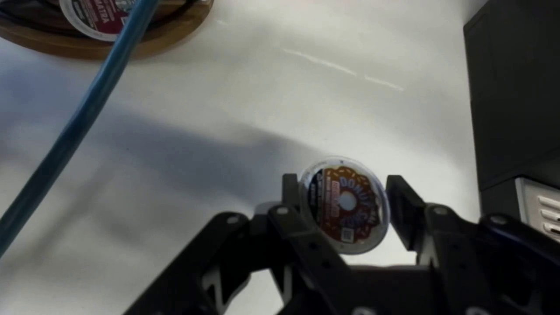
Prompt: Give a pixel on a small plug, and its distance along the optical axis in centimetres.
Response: This photo doesn't show any small plug.

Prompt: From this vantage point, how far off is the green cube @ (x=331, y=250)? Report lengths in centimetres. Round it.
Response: I can't tell, because I don't see any green cube.

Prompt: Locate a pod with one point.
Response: (x=345, y=205)

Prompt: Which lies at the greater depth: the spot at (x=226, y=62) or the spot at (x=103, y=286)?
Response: the spot at (x=226, y=62)

